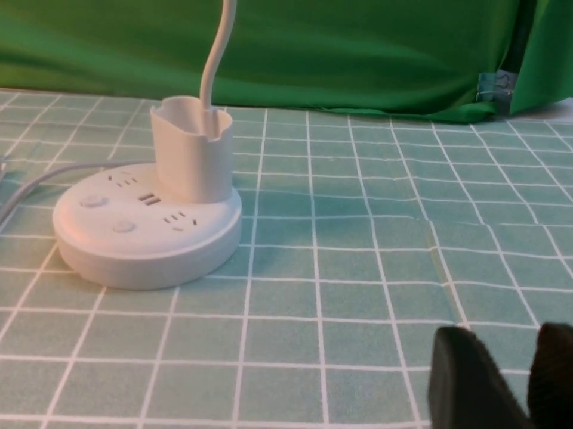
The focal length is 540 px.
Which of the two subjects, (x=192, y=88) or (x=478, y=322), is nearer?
(x=478, y=322)

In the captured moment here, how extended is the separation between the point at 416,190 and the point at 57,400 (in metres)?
0.335

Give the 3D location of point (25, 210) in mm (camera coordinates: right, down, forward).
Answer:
(-204, -3, 430)

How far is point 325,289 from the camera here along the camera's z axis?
37.1 cm

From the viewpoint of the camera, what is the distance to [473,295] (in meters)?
0.373

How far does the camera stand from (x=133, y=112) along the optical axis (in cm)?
59.7

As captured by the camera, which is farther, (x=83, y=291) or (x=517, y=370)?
(x=83, y=291)

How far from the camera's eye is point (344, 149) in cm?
55.2

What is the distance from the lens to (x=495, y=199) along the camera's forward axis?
1.587 ft

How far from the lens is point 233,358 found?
0.317 metres

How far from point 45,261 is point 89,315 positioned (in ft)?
0.224

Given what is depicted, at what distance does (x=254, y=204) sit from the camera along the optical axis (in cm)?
45.7

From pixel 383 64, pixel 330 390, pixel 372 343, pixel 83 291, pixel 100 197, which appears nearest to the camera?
pixel 330 390

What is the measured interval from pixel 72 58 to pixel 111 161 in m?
0.197

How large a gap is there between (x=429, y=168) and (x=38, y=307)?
14.25 inches

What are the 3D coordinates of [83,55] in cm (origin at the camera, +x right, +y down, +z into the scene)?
(-22.9, -18.0, 62.2)

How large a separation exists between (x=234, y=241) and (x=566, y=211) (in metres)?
0.295

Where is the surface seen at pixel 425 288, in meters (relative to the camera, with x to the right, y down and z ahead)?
(0.097, 0.052, 0.377)

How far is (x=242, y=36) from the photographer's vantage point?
0.607 m

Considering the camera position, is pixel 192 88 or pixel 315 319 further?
pixel 192 88

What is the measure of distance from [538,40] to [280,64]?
0.943 feet

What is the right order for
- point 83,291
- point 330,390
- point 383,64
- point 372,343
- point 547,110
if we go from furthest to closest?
point 547,110 > point 383,64 > point 83,291 > point 372,343 > point 330,390

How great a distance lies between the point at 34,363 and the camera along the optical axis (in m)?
0.308
